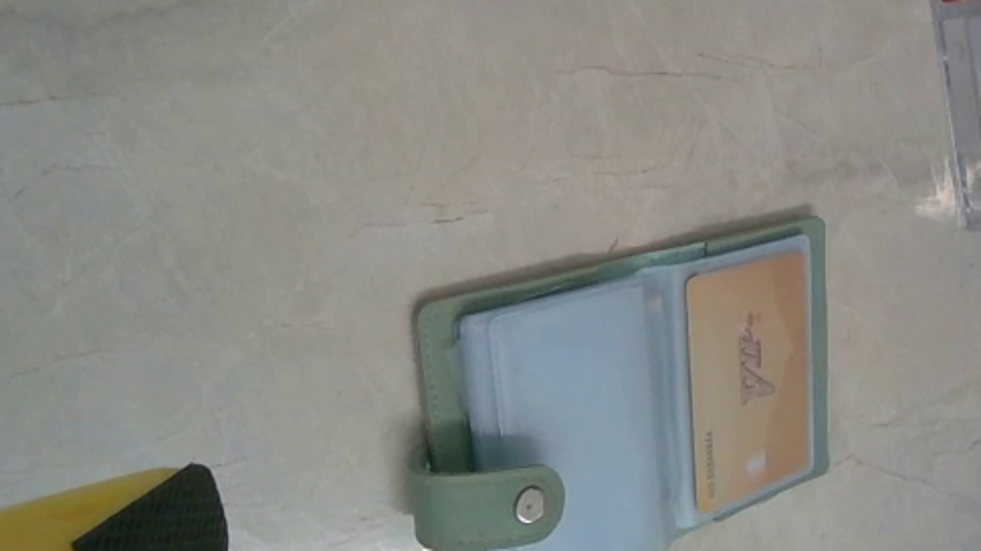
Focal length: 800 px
Question: Which answer, right or left, is the mistaken side of the gripper where the orange card at pixel x=751, y=372 sits in the camera view?
1) left
2) right
Answer: 1) left

Question: Would the orange card at pixel x=751, y=372 be left of centre in a horizontally flipped copy of this image?
1) yes
2) no
Answer: 1) yes

